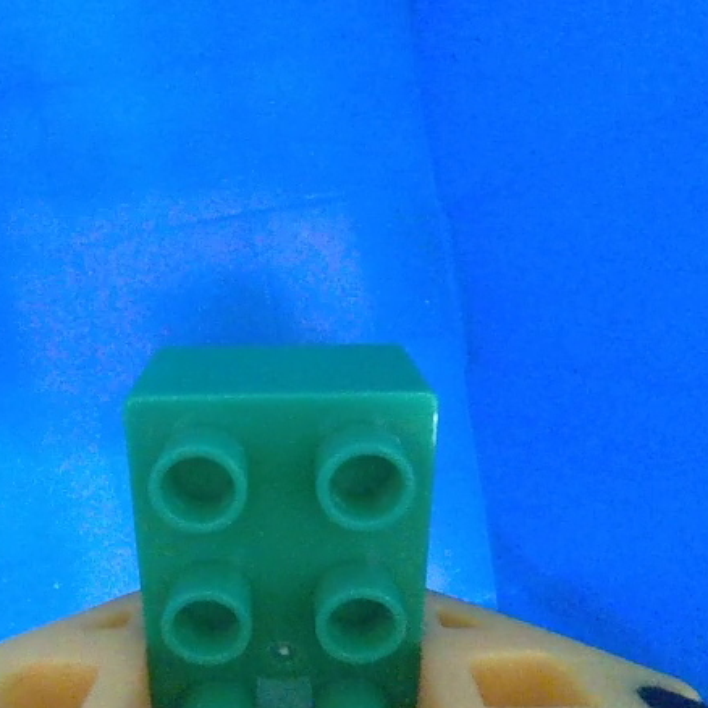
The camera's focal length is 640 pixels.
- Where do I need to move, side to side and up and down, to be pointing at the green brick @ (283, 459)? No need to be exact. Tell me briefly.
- Correction is 0cm right and 4cm up.
